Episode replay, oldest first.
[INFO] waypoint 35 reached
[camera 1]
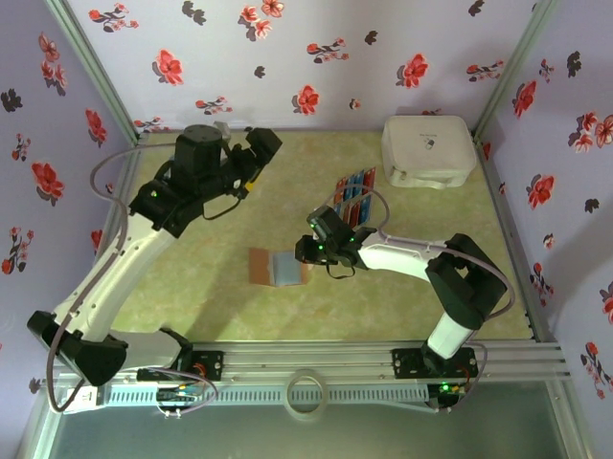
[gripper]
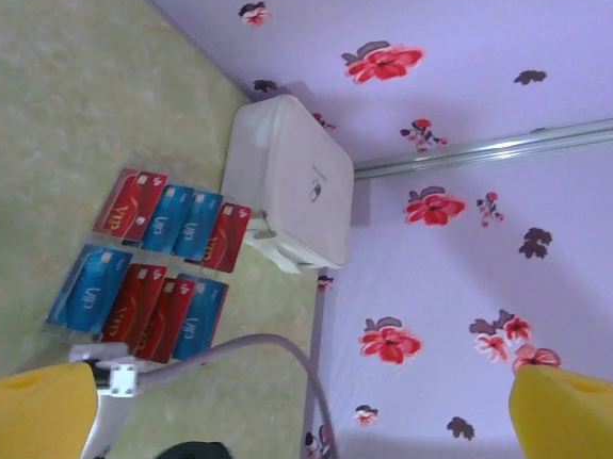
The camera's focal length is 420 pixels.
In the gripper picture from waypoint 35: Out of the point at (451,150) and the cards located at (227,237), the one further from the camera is the point at (451,150).
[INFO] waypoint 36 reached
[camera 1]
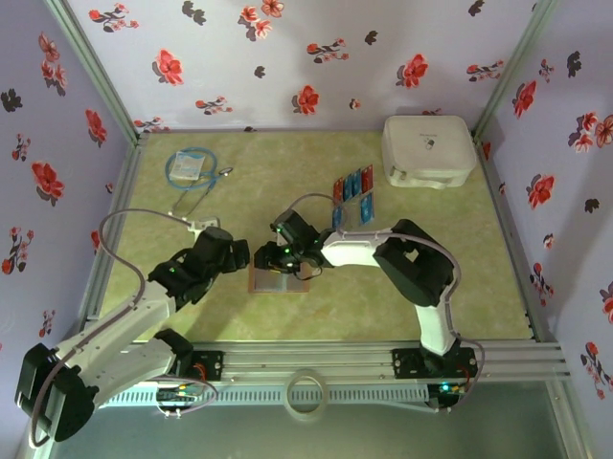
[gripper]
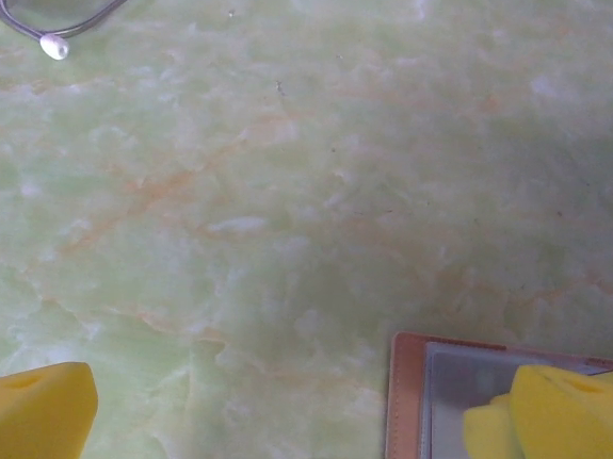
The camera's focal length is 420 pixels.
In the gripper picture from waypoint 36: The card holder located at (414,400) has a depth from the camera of twenty centimetres.
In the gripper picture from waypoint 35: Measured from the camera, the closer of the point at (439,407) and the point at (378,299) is the point at (439,407).
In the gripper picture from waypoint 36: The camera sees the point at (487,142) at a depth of twenty-six centimetres.
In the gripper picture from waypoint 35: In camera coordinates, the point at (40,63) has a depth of forty centimetres.
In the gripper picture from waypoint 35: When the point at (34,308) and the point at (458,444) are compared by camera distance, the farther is the point at (458,444).
